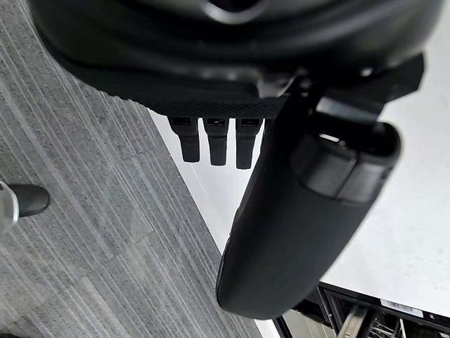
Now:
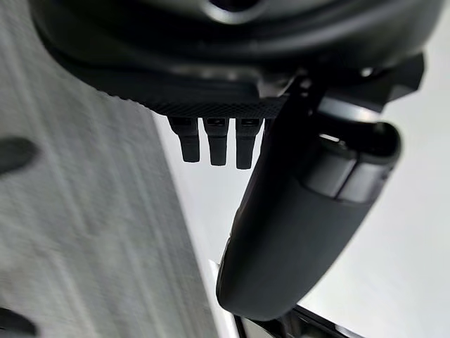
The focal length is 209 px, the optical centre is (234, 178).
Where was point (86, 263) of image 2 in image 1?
[117, 282]
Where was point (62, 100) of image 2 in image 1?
[61, 128]
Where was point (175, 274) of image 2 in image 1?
[203, 277]
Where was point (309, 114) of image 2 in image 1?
on the gripper
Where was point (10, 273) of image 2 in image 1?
[47, 306]
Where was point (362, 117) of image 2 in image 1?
moved
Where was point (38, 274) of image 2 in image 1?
[73, 302]
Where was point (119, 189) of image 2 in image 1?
[134, 205]
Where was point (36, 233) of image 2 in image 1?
[64, 263]
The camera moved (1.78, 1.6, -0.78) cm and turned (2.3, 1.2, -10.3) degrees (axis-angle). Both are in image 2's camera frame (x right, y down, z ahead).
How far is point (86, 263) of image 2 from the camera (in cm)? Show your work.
Same point in image 1: (117, 282)
Lens distortion: small
Without the rotation = (117, 282) rotated by (-2.3, -1.2, 10.3) degrees = (91, 270)
Disparity in y = 270 - 263 = 7 px, too small to triangulate
Depth ~ 54.2 cm
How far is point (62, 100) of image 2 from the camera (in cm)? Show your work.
Same point in image 1: (61, 128)
Lens distortion: small
Without the rotation = (61, 128) rotated by (-2.3, -1.2, 10.3) degrees = (67, 105)
Disparity in x = 67 - 62 = 5 px, too small to triangulate
Depth ~ 51.5 cm
